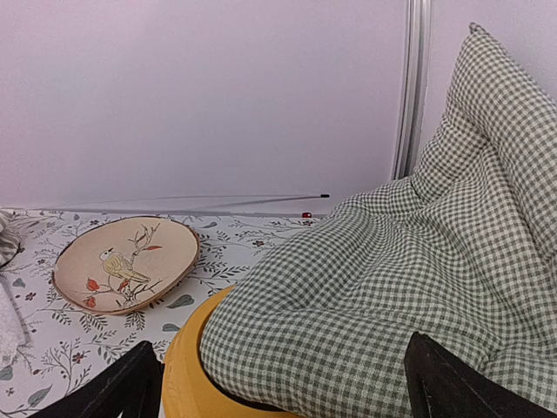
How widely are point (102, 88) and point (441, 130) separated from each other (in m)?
0.51

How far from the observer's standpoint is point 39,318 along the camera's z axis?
251mm

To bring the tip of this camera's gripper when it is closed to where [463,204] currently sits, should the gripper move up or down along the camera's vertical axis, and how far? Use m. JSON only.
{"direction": "up", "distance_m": 0.055}

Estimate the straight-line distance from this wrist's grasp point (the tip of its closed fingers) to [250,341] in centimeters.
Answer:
9.6

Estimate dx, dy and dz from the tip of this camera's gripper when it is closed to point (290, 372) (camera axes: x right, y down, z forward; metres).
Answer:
(0.005, 0.045, 0.063)

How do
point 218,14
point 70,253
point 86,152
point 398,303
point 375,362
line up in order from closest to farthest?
point 375,362, point 398,303, point 70,253, point 218,14, point 86,152

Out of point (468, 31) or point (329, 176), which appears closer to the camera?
point (468, 31)

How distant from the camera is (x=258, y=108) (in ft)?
1.45

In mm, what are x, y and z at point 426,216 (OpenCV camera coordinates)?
(150, 9, 279)

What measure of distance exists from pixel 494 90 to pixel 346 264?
0.648 ft

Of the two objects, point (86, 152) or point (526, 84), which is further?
point (86, 152)

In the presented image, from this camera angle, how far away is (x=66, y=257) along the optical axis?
1.064 ft

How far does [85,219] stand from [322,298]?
0.46 metres

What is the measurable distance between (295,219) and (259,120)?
166mm

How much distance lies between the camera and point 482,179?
22.4cm

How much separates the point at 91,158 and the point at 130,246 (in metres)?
0.23

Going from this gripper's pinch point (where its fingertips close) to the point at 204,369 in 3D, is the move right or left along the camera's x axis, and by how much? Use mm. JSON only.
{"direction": "left", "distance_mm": 57}

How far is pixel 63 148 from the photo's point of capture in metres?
0.47

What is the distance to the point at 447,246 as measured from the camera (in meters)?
0.23

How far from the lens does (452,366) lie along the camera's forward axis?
0.221 ft

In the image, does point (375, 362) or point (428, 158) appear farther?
point (428, 158)

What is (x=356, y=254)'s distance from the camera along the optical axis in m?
0.26

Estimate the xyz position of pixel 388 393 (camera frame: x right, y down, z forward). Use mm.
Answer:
(58, 100, 130)

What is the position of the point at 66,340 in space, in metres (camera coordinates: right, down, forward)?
(-0.223, 0.140, 0.233)

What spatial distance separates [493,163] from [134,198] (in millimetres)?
549

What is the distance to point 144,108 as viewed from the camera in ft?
1.44

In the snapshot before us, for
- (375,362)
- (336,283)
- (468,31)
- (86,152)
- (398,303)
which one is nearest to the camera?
(375,362)
